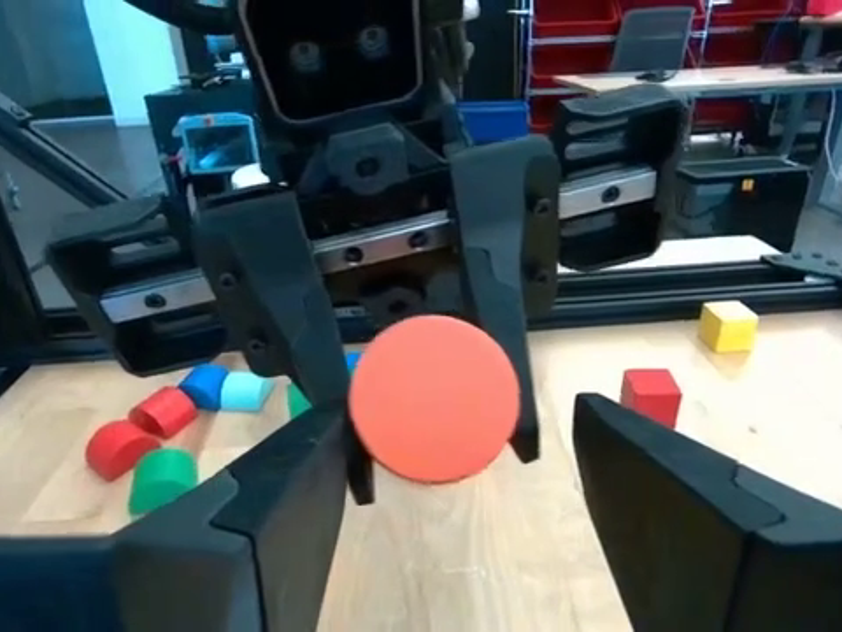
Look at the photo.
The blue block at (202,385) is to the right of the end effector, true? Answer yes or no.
No.
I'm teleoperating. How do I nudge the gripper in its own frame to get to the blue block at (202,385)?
Left: 16.1 cm, down: 13.6 cm, forward: 27.4 cm.
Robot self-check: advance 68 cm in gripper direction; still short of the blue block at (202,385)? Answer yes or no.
No.
